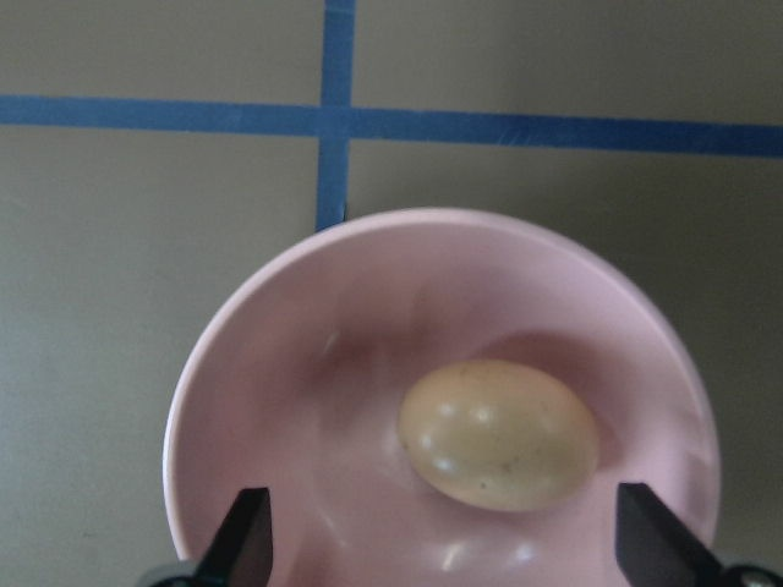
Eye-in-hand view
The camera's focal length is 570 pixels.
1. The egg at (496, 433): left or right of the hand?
The answer is right.
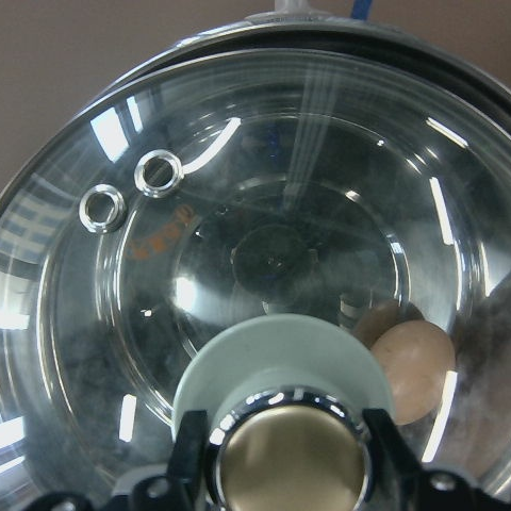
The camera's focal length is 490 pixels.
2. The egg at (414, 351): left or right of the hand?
The answer is right.
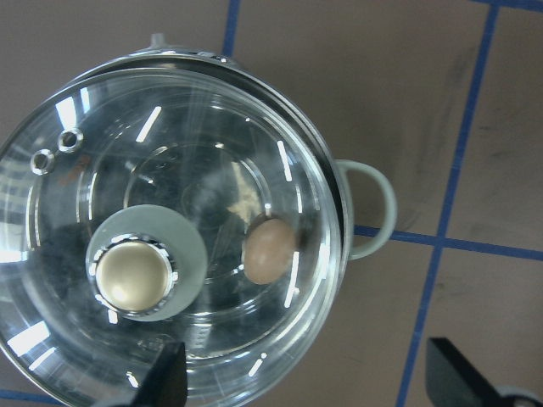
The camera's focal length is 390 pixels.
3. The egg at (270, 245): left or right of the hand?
The answer is left.
